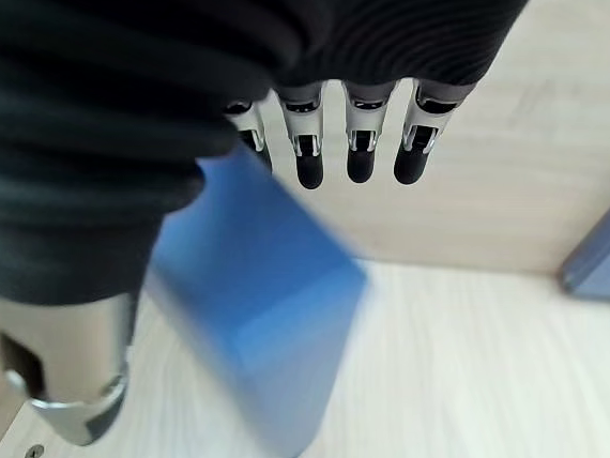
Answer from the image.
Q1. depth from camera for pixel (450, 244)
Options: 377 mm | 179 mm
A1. 377 mm

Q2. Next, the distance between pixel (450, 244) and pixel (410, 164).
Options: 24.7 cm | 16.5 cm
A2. 24.7 cm

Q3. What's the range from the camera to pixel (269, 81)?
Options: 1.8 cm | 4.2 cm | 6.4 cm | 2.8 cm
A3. 6.4 cm

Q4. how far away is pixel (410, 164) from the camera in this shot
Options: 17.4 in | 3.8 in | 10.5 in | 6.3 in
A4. 6.3 in

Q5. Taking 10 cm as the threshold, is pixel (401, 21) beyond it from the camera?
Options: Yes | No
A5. No

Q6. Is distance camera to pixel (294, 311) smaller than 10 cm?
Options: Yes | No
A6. Yes

